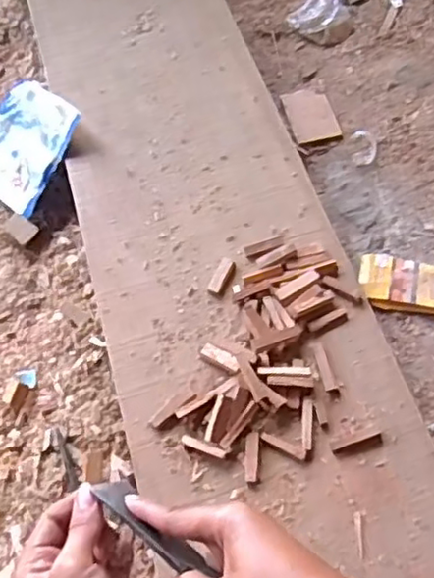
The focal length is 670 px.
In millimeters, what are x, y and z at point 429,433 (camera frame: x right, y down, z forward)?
(207, 140, 648)

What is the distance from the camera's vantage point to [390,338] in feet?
2.381

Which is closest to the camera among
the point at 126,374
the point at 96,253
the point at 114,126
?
the point at 126,374

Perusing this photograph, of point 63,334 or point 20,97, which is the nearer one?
point 63,334

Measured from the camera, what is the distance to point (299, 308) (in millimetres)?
693

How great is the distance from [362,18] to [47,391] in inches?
27.31

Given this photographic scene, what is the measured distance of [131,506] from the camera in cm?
44.9

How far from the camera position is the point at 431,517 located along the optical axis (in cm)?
60.9

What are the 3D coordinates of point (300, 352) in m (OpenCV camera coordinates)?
(0.086, 0.065, 0.682)

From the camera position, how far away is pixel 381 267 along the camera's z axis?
2.463ft

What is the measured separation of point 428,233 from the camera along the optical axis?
78.5 centimetres

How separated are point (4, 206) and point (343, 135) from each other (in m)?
0.456

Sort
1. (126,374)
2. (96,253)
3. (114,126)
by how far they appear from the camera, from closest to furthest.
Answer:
(126,374)
(96,253)
(114,126)

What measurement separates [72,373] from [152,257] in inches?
6.09

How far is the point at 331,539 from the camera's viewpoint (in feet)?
1.985

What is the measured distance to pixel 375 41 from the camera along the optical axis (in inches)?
37.33

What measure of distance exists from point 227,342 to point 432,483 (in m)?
0.238

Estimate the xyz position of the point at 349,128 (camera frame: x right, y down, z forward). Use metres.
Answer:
(0.178, -0.217, 0.883)

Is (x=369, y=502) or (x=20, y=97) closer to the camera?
(x=369, y=502)

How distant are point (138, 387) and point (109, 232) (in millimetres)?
195

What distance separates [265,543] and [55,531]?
159 mm

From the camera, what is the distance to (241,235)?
758 millimetres

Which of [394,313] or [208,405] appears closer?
[208,405]
